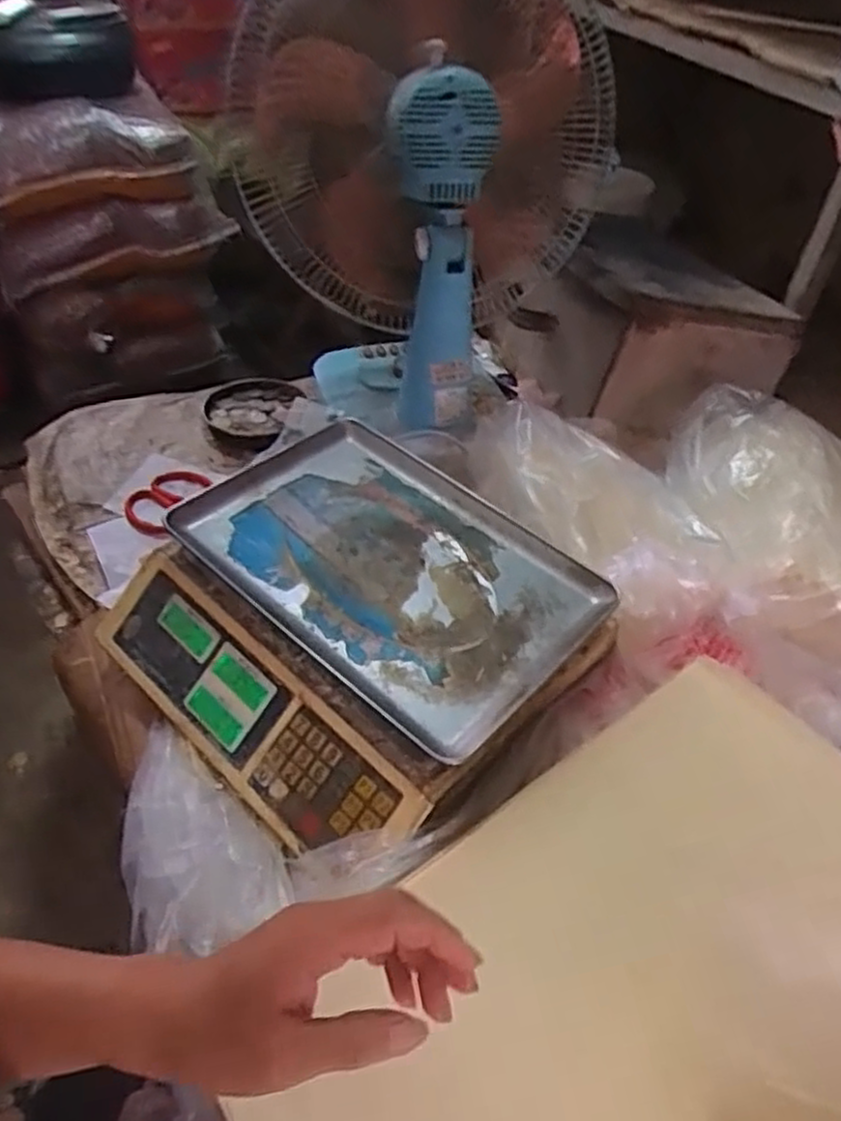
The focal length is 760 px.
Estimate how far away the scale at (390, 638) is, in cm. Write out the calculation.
Edges: (206, 763), (486, 500)
True span ≈ 32.7 cm
Apparent span = √((486 − 206)² + (763 − 500)²) = 384 px
Depth = focal length × true span / apparent span = 760 × 32.7 / 384 = 64.7 cm
